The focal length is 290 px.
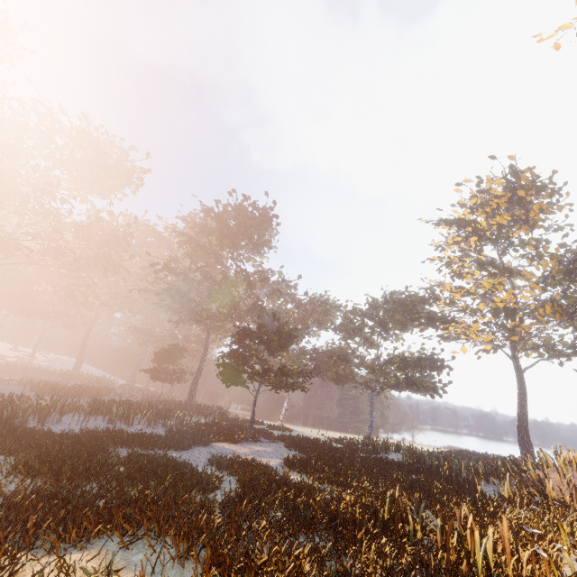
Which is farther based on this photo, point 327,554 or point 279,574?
point 327,554

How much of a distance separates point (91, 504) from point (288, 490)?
5.69 m

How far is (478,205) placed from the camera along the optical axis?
3372cm

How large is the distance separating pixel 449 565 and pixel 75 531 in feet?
24.7

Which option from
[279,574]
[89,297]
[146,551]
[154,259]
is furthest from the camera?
[154,259]

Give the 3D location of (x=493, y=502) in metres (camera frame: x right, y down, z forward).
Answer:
(8.11, 8.47, 11.41)

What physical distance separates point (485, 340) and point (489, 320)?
4.66 metres

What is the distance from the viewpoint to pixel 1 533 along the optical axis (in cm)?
475

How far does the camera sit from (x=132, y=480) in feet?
28.2

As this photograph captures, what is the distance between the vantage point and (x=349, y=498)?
907 cm

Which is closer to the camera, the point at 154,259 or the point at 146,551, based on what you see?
the point at 146,551

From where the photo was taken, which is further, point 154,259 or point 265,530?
point 154,259

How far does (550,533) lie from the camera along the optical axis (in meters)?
9.59

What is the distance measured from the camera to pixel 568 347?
32594 mm

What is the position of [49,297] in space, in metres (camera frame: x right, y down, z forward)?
(-47.24, 1.87, 56.94)

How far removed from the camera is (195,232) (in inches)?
1410

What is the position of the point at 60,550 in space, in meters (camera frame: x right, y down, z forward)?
(-4.08, 4.70, 5.18)

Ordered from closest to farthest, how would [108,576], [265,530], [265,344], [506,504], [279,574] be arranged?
[108,576] < [279,574] < [265,530] < [506,504] < [265,344]

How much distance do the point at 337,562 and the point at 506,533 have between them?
13.3 ft

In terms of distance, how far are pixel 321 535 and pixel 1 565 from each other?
582 cm

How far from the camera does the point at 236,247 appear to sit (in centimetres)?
3688

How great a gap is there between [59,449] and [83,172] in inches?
1613

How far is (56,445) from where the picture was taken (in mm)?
10914
